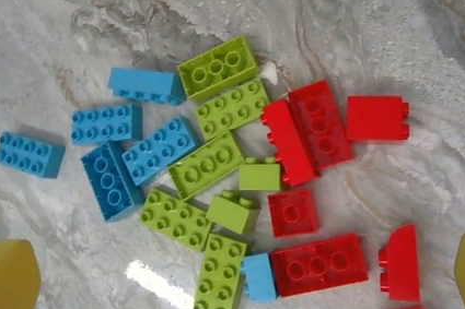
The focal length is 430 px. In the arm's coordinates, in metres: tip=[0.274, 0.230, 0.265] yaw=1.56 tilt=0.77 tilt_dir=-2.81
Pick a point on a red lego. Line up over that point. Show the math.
Red lego: at (326, 263)
Going straight down, the gripper lands at: (348, 226)
Offset right in the image ≈ -0.015 m
Offset up in the image ≈ -0.025 m
Image right, in the arm's axes = (cos(yaw), sin(yaw)) = (cos(1.56), sin(1.56)) = (0.011, 1.000)
Image up, in the arm's axes = (-sin(yaw), cos(yaw)) = (-1.000, 0.011)
Move = offset right × image right + offset up × image up = -0.015 × (0.011, 1.000) + (-0.025) × (-1.000, 0.011) = (0.025, -0.015) m
Goal = tip + move = (0.274, 0.230) + (0.025, -0.015) = (0.299, 0.215) m
Distance to move = √(0.025² + (-0.015)²) = 0.029 m
Lined up before moving (within 0.02 m)? 0.029 ≥ 0.02, so no
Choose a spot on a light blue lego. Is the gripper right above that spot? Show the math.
Light blue lego: at (173, 140)
Going straight down, the gripper lands at: (348, 226)
Offset right in the image ≈ -0.137 m
Offset up in the image ≈ 0.072 m
Image right, in the arm's axes = (cos(yaw), sin(yaw)) = (cos(1.56), sin(1.56)) = (0.011, 1.000)
Image up, in the arm's axes = (-sin(yaw), cos(yaw)) = (-1.000, 0.011)
Move = offset right × image right + offset up × image up = -0.137 × (0.011, 1.000) + 0.072 × (-1.000, 0.011) = (-0.074, -0.136) m
Goal = tip + move = (0.274, 0.230) + (-0.074, -0.136) = (0.200, 0.094) m
Distance to move = √((-0.074)² + (-0.136)²) = 0.155 m
Lined up (within 0.02 m)? 0.155 ≥ 0.02, so no
